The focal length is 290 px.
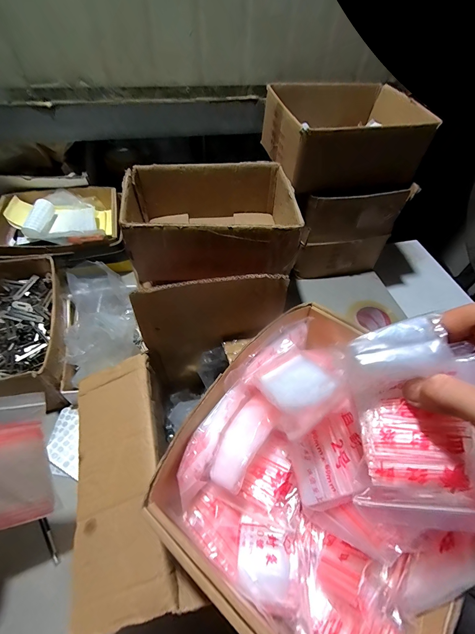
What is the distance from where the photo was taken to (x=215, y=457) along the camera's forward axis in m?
0.31

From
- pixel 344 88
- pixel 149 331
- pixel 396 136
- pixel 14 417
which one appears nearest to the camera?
pixel 14 417

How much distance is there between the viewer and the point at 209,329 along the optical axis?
17.70 inches

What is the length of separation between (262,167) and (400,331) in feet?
1.87

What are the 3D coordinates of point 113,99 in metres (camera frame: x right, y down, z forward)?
(-0.269, -0.472, 0.634)

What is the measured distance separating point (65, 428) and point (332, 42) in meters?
0.99

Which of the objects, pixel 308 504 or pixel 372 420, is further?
pixel 308 504

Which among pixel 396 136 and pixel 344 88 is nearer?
pixel 396 136

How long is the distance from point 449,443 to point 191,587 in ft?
0.91

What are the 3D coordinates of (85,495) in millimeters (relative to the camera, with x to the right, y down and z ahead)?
(-184, 216, 351)

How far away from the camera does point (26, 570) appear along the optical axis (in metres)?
0.42

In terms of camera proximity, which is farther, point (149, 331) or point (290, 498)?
point (149, 331)

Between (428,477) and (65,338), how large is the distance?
59.6cm

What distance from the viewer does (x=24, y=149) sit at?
26.85 inches

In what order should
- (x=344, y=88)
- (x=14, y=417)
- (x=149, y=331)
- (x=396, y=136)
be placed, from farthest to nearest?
(x=344, y=88) → (x=396, y=136) → (x=149, y=331) → (x=14, y=417)

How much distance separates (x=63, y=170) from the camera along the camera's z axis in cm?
76.2

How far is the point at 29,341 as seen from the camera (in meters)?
0.56

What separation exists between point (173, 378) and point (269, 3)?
0.76 metres

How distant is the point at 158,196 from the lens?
0.65 metres

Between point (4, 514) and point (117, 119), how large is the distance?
2.491 ft

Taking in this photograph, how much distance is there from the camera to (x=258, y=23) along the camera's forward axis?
60.1cm

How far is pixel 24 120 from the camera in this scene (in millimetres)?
619

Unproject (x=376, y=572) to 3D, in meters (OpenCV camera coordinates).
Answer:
(0.110, 0.201, 0.229)
